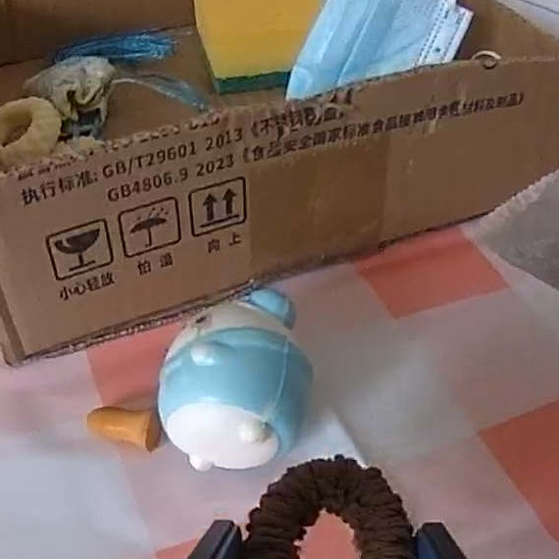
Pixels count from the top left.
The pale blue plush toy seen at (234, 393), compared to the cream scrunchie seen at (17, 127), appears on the right side in the image.
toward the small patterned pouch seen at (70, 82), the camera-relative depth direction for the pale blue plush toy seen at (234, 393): farther
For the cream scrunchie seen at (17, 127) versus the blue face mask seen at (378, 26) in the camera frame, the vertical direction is down.
